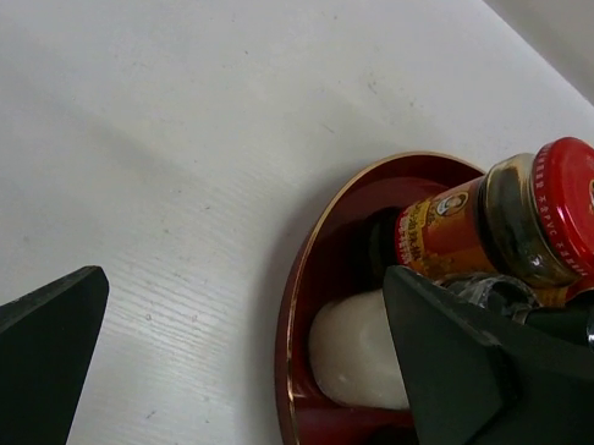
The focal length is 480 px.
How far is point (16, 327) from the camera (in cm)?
9.7
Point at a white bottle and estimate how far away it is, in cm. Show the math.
Position in the image: (356, 369)
Edge pixels: (340, 302), (365, 406)
Apparent size = sqrt((365 - 340)**2 + (406 - 302)**2) = 107 px
Real size ~ 5.5 cm
Depth = focal length * real size / apparent size = 480 * 5.5 / 107 = 24.7 cm
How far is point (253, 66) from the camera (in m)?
0.31
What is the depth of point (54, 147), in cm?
23.4
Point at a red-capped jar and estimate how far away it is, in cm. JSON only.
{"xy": [545, 220], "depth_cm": 19.6}
